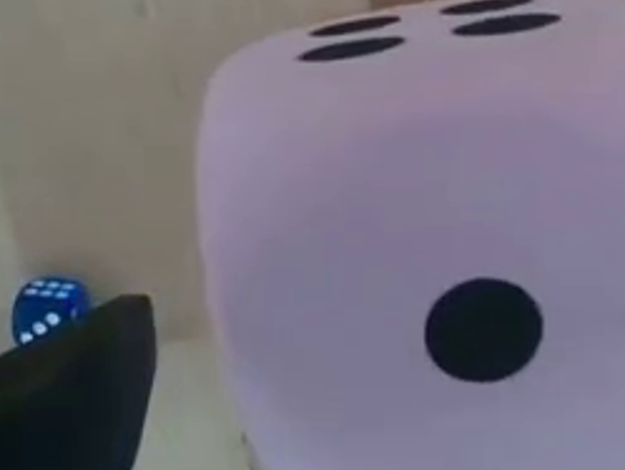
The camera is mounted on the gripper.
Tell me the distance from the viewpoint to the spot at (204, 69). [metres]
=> Approx. 0.187m.
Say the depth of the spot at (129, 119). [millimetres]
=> Approx. 192mm.
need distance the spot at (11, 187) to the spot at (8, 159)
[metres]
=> Approx. 0.007m.
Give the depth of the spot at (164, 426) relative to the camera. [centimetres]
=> Approx. 21.9cm.
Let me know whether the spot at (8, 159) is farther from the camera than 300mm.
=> No.
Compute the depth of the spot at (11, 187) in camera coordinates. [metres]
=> Approx. 0.199m.
